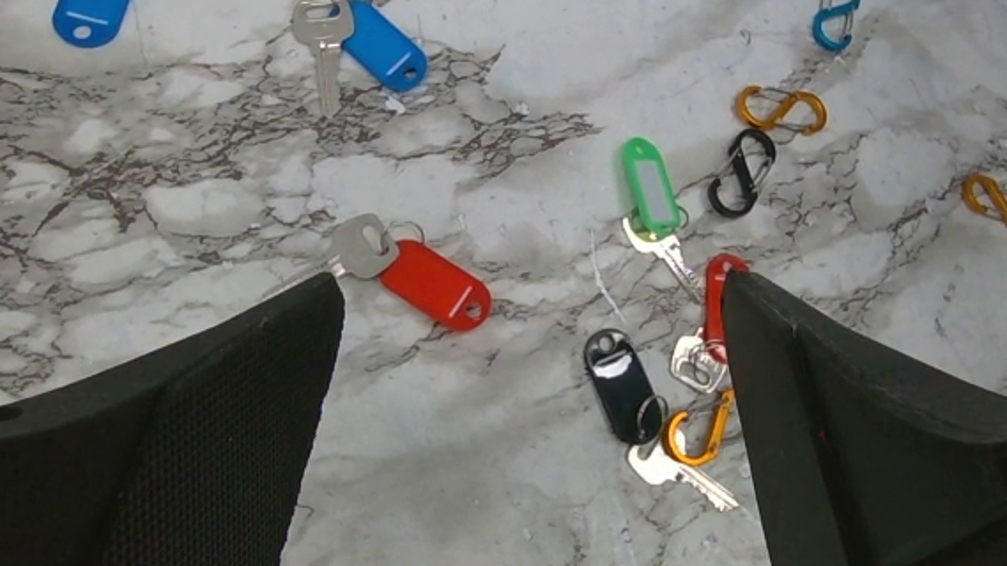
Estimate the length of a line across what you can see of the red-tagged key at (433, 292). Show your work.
Actual size ~ 2.1 cm
Edges: (423, 310), (452, 263)
Size in the image = sqrt((452 - 423)**2 + (310 - 263)**2) = 55 px
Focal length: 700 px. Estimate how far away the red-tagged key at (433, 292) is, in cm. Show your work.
Depth = focal length * actual size / size in the image = 700 * 2.1 / 55 = 26.7 cm
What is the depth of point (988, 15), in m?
0.424
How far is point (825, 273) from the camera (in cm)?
33.5
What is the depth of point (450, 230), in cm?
28.6
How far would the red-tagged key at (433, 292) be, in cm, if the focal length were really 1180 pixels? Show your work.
Depth = focal length * actual size / size in the image = 1180 * 2.1 / 55 = 45.1 cm
